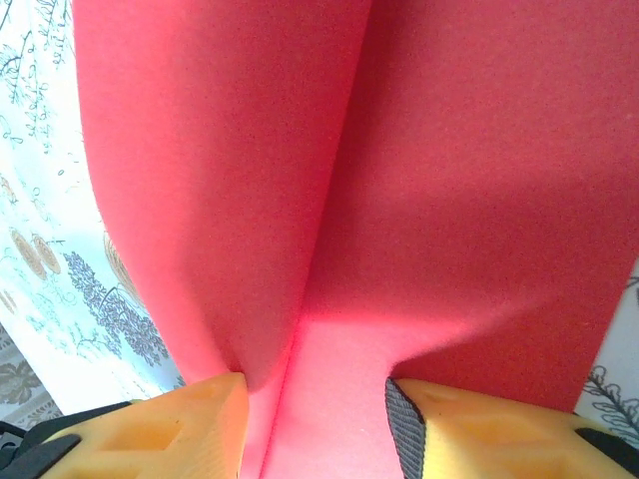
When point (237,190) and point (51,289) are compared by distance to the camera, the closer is point (237,190).
